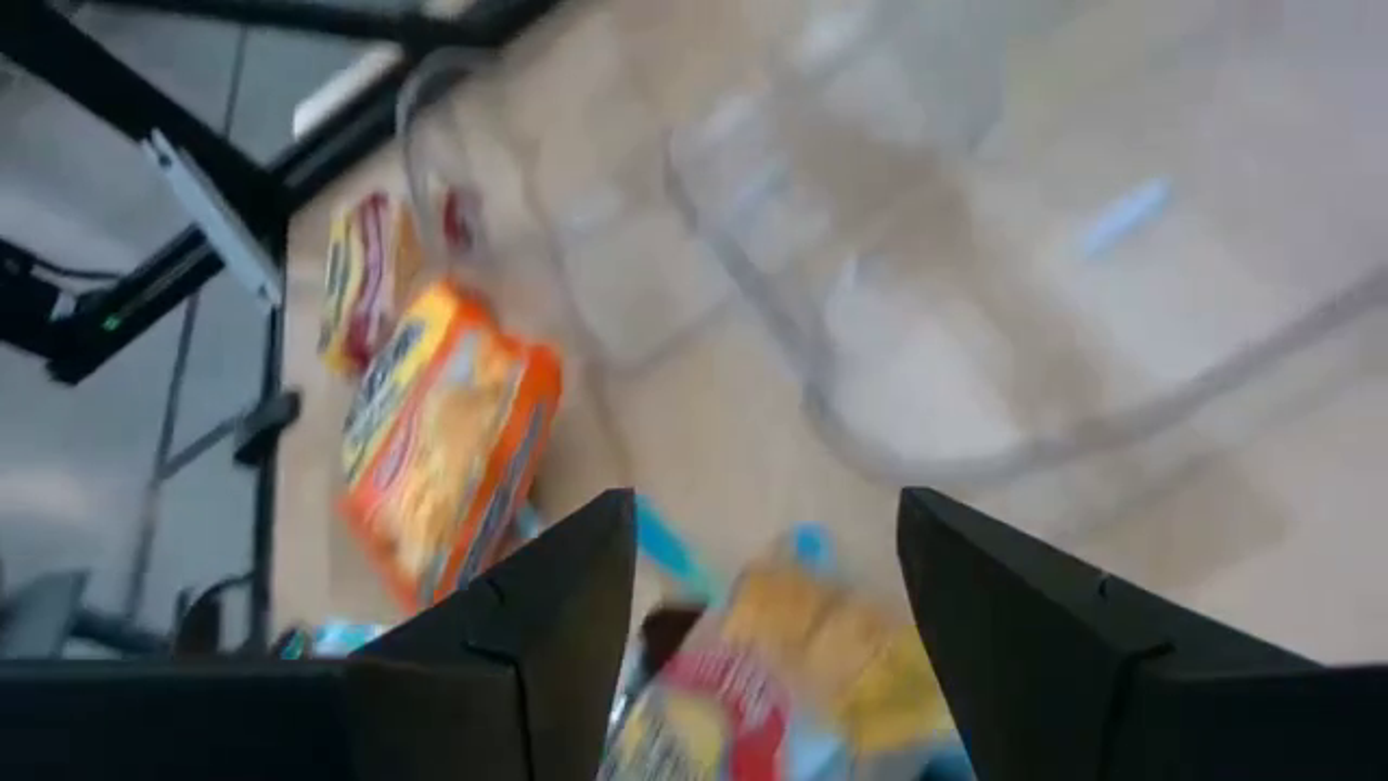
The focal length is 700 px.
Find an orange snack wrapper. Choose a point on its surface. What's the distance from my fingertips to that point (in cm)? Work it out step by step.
Where the fingertips would meet: pixel (766, 510), depth ≈ 10.9 cm
Orange snack wrapper: pixel (456, 404), depth ≈ 31.9 cm
Ahead = object depth - fingertip depth = 31.9 - 10.9 = 21.0 cm
Right of the fingertips ≈ -12.1 cm
Down from the fingertips ≈ -1.2 cm
Total distance = √(ahead² + right² + down²) = √(21.0² + (-12.1)² + (-1.2)²) = 24.3 cm
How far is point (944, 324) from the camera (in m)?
0.280
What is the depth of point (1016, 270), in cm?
27.6
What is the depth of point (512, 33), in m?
0.562
